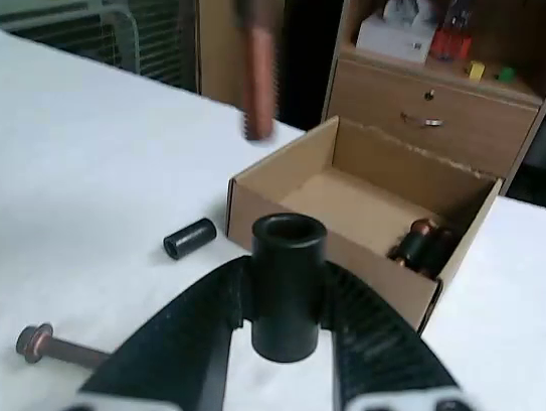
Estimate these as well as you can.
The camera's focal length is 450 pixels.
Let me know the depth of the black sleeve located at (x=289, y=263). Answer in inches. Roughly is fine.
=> Its depth is about 5 in.
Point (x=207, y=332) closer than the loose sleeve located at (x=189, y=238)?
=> Yes
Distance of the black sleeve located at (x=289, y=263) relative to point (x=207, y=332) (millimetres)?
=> Roughly 29 mm.
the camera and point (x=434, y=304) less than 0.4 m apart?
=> Yes
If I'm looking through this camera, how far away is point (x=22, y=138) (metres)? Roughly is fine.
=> It's roughly 0.42 m from the lens.
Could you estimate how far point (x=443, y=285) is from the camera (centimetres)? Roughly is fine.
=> Maybe 25 cm.
